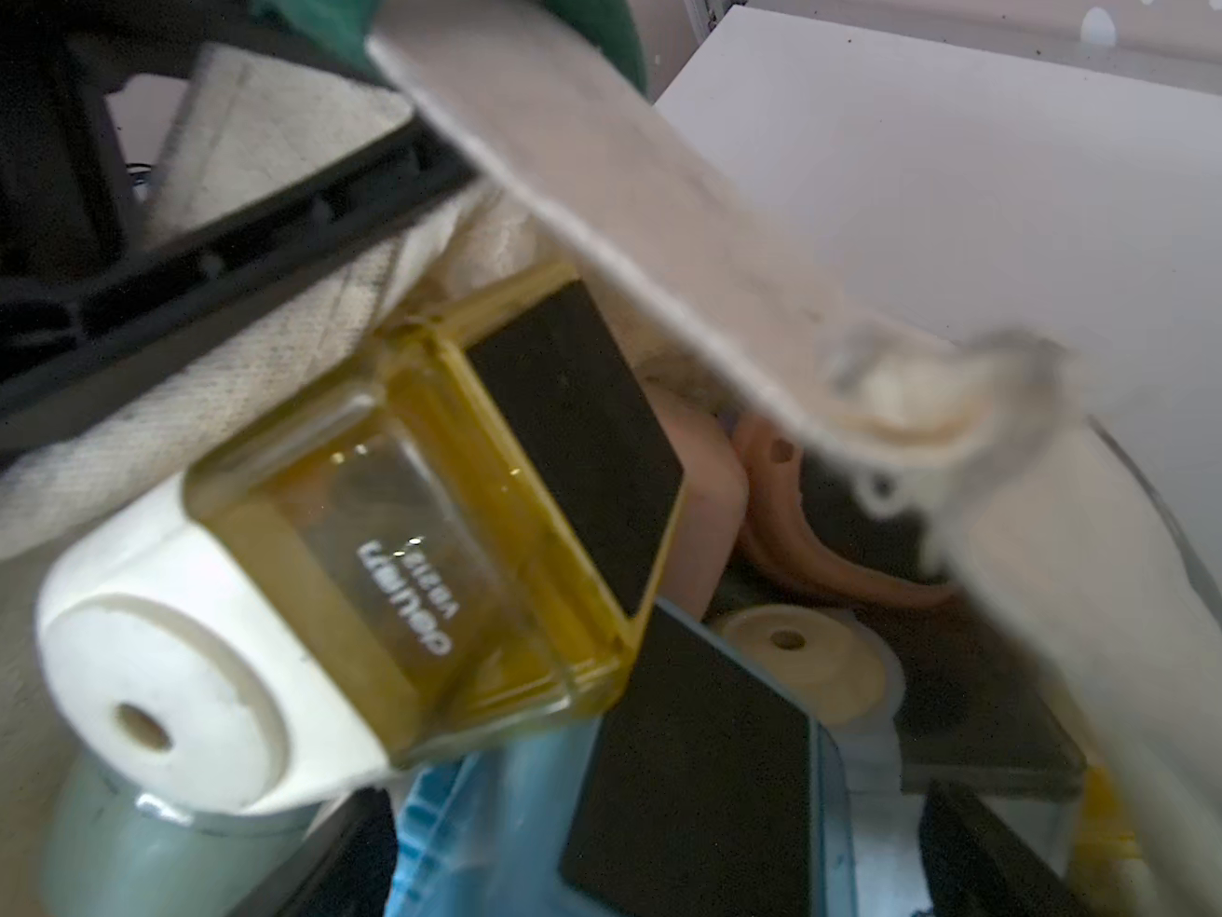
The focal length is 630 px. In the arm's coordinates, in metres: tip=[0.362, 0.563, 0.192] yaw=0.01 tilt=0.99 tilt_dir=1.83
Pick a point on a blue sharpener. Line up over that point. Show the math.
Blue sharpener: at (507, 884)
Where the gripper would land: (663, 817)
Error right in the image ≈ -0.013 m
Error up in the image ≈ -0.007 m
Image right, in the arm's axes = (cos(yaw), sin(yaw)) = (cos(0.01), sin(0.01)) = (1.000, 0.010)
Image up, in the arm's axes = (-sin(yaw), cos(yaw)) = (-0.010, 1.000)
Move = error right × image right + error up × image up = -0.013 × (1.000, 0.010) + (-0.007) × (-0.010, 1.000) = (-0.013, -0.007) m
New position = tip + move = (0.362, 0.563) + (-0.013, -0.007) = (0.349, 0.556) m
Length of the move = √((-0.013)² + (-0.007)²) = 0.015 m
Lined up to begin with (within 0.02 m)? 0.015 < 0.02, so yes
